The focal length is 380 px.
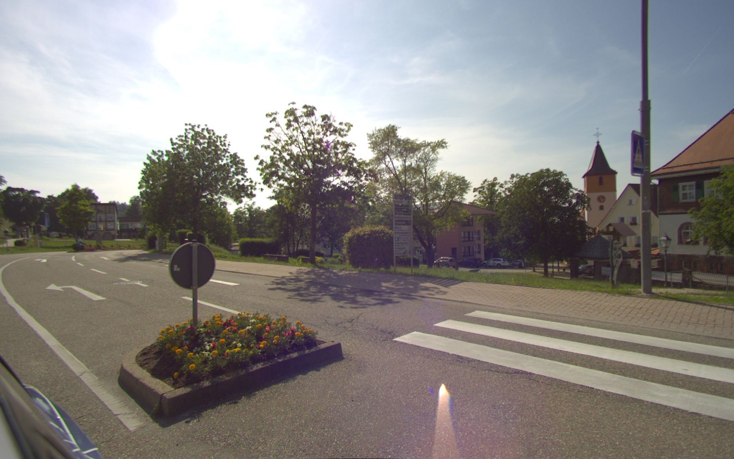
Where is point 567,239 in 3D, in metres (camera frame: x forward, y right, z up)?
(36.87, 19.90, -1.04)

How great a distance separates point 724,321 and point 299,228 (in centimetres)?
3721

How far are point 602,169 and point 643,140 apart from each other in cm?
8253

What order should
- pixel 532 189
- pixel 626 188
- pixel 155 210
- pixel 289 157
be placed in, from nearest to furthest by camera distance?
pixel 289 157
pixel 155 210
pixel 532 189
pixel 626 188

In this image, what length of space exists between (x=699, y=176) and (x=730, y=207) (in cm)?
1168

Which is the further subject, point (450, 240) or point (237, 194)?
point (450, 240)

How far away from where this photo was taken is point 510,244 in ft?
128

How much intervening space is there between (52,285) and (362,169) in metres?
11.5

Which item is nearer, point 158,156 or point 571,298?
point 571,298

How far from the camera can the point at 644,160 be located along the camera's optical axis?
24.9 feet

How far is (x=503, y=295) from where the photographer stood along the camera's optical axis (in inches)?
338

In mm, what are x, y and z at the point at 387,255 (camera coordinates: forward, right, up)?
(17330, 1194, -1189)

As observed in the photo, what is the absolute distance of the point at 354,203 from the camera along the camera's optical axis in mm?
15433

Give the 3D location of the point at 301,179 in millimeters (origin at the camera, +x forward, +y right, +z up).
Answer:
(15885, -2491, 1963)

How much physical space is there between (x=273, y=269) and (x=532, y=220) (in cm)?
2972

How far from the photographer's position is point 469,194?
43258 millimetres

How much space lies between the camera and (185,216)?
32.0 metres

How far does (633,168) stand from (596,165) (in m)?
83.8

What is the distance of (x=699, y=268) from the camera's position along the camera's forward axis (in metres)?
33.4

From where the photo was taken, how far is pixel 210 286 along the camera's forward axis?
37.4 ft

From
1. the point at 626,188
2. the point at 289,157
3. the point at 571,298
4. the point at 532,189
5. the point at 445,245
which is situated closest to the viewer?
the point at 571,298

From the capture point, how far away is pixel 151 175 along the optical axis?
3165cm

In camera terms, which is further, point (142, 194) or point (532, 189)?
point (532, 189)
